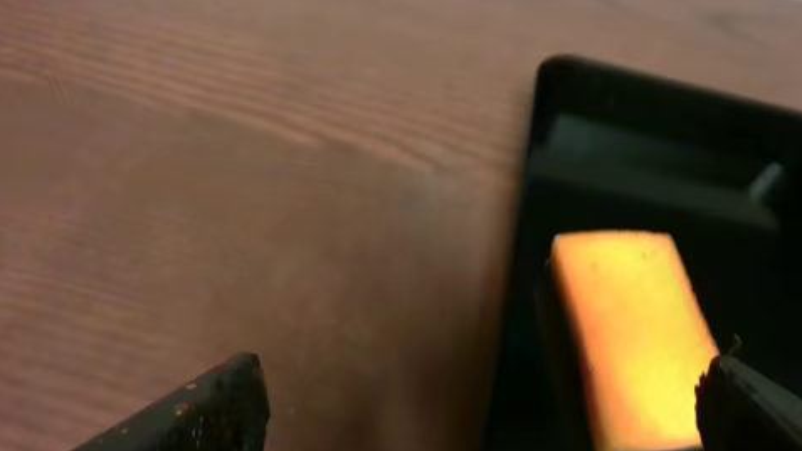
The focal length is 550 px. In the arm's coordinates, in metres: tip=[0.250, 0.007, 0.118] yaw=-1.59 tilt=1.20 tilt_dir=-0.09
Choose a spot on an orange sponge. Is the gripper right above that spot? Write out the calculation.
Orange sponge: pixel (644, 344)
Spot straight below the gripper: below the picture
Gap right in the picture ~ 0.085 m
Gap up in the picture ~ 0.064 m
Picture right, in the arm's axes = (cos(yaw), sin(yaw)) = (cos(-1.59), sin(-1.59)) = (-0.019, -1.000)
Picture up, in the arm's axes = (-sin(yaw), cos(yaw)) = (1.000, -0.019)
Move = gap right * picture right + gap up * picture up = 0.085 * (-0.019, -1.000) + 0.064 * (1.000, -0.019) = (0.062, -0.086) m
Goal = tip + move = (0.250, 0.007) + (0.062, -0.086) = (0.312, -0.079) m
Distance to move = sqrt(0.062**2 + (-0.086)**2) = 0.106 m
Lined up (within 0.02 m)? 0.106 >= 0.02, so no
